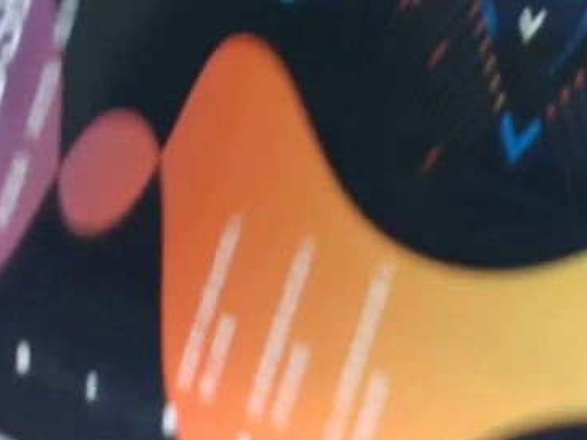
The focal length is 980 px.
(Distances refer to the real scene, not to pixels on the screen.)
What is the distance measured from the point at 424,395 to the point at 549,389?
0.077ft

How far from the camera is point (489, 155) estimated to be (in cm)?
16.6

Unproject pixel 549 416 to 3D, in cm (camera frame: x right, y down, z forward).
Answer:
(4.3, 3.3, 16.0)

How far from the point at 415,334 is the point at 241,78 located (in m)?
0.063

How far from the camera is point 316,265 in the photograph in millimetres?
186

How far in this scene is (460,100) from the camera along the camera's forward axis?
0.169m

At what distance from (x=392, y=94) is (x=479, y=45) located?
0.019m

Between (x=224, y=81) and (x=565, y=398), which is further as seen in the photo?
(x=224, y=81)

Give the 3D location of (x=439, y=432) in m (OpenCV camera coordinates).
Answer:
(0.026, 0.038, 0.171)

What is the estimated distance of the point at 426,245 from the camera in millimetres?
173

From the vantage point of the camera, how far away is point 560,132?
158 millimetres

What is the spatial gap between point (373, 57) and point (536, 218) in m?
0.043

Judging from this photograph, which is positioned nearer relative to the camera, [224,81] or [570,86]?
[570,86]

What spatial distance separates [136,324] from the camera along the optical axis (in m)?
0.214

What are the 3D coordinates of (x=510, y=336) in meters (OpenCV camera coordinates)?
(0.037, 0.020, 0.163)

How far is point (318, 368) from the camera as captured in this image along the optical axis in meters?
0.186

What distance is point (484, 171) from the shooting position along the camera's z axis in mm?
166

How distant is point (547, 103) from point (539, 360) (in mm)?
43

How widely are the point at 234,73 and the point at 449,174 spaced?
0.052 m

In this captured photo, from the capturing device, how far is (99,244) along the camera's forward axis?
220 mm
